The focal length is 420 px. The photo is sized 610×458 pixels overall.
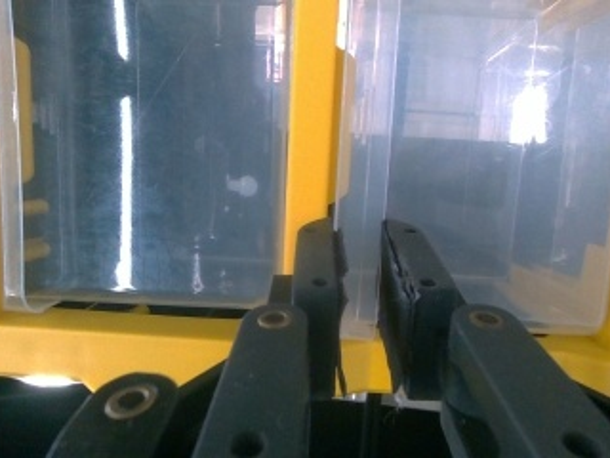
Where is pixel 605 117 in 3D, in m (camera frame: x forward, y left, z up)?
(0.094, -0.070, 0.026)

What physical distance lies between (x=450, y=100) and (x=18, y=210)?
12.0cm

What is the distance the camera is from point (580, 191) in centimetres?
9.6

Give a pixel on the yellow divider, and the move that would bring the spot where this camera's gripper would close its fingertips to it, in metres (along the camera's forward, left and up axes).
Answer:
(313,123), offset (-0.022, 0.011, 0.031)

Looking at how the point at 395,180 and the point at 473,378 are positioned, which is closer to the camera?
the point at 473,378

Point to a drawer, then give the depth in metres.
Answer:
(475,163), 0.099 metres

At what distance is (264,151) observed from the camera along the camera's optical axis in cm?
10.0

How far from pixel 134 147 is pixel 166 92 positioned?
0.015m

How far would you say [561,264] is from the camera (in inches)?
3.86

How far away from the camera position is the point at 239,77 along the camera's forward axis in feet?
0.326

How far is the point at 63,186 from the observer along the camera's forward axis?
0.337 feet

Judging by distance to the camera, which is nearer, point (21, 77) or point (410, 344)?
point (410, 344)

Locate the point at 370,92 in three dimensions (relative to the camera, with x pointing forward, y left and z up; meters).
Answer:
(0.089, -0.014, 0.030)

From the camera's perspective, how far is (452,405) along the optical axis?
73mm

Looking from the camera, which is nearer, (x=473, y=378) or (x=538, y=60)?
(x=473, y=378)

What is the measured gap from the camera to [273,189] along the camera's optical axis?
0.100m

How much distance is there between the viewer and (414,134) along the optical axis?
99 millimetres

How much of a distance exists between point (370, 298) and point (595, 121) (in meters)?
0.067

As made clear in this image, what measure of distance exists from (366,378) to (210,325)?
3.9 centimetres
